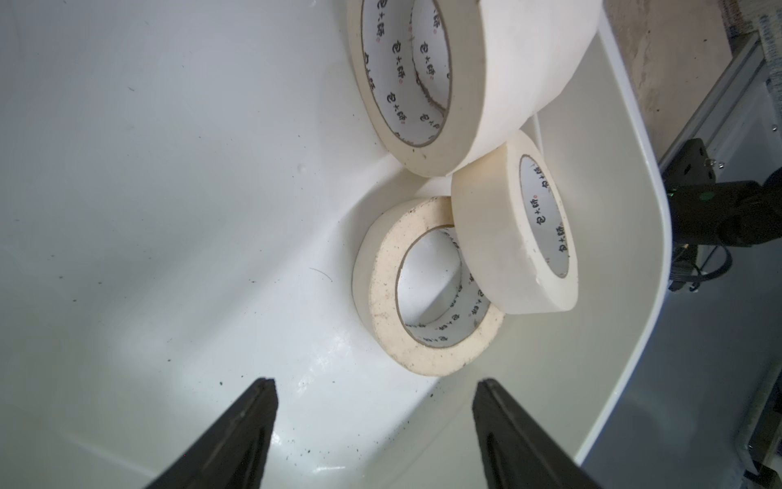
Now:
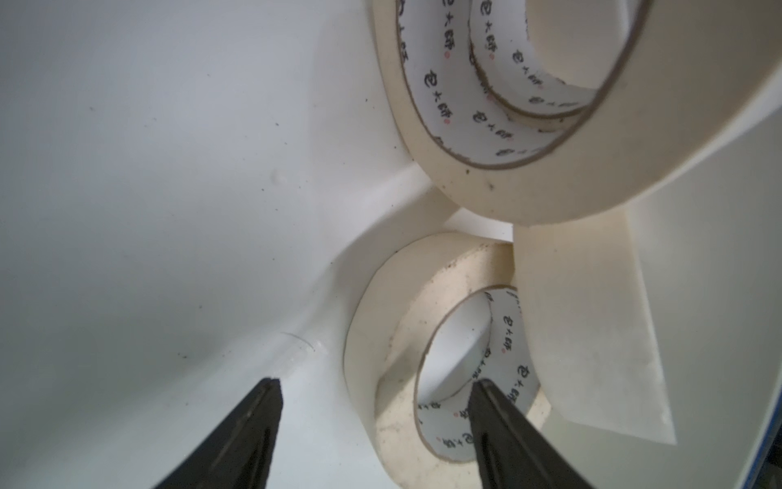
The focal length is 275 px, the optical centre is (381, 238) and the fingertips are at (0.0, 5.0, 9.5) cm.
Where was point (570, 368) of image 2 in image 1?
[486, 263]
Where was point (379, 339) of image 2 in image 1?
[370, 261]
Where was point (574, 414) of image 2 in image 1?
[502, 301]
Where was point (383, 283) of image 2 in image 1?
[373, 231]
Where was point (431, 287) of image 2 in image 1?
[399, 224]
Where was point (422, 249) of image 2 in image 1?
[397, 208]
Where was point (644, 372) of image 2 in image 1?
[520, 253]
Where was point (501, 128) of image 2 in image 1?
[437, 123]
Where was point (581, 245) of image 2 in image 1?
[481, 186]
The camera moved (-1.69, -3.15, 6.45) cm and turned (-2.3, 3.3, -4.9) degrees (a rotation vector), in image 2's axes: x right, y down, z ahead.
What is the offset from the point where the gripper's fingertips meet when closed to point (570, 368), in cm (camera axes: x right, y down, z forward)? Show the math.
Same point in image 1: (486, 263)
Lens distortion: small
With the camera's turn undone = (486, 263) rotated by (2.3, -3.3, 4.9) degrees = (466, 260)
Parallax in y = 260 − 368 = -108 px
Pixels from centre = 260 − 238 = 22 px
Depth = (focal length × move down − pixels from centre × move ahead) ÷ parallax = (275 × (-3.15) − 22 × 6.45) ÷ (-108) = (-866.25 − 141.9) ÷ (-108) = -1008.15 ÷ (-108) = 9.3 cm
Right of the camera ≈ 6.5 cm
Down from the camera ≈ 4.2 cm
Offset = (right, down, depth) − fingertips = (6.5, 4.2, 9.3) − (0.0, 5.0, 9.5) = (6.5, -0.8, -0.2) cm
Between the fingers? no
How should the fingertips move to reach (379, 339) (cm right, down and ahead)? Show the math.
Same point in image 1: (370, 261)
Lens distortion: small
With the camera's turn undone = (370, 261) rotated by (2.3, -3.3, 4.9) degrees = (353, 248)
Parallax in y = 248 − 339 = -91 px
Pixels from centre = 248 − 238 = 10 px
Depth = (focal length × move down − pixels from centre × move ahead) ÷ parallax = (275 × (-3.15) − 10 × 6.45) ÷ (-91) = (-866.25 − 64.5) ÷ (-91) = -930.75 ÷ (-91) = 10.2 cm
Right of the camera ≈ -0.1 cm
Down from the camera ≈ 3.5 cm
Offset = (right, down, depth) − fingertips = (-0.1, 3.5, 10.2) − (0.0, 5.0, 9.5) = (-0.1, -1.5, 0.7) cm
Between the fingers? maybe
